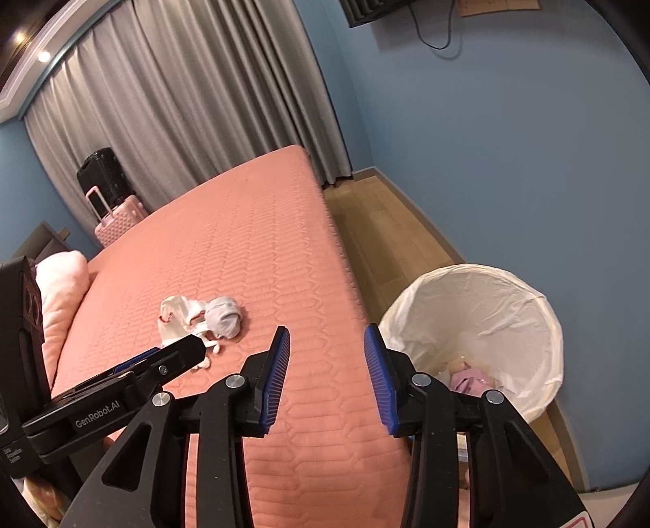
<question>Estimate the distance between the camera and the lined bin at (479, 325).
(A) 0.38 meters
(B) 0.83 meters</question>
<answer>A</answer>
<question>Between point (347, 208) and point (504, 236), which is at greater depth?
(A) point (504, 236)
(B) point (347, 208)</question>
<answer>B</answer>
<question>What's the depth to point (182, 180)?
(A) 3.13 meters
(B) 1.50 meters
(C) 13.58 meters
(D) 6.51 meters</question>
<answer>B</answer>
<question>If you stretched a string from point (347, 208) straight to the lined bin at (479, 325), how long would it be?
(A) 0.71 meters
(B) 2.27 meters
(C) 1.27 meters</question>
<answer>C</answer>
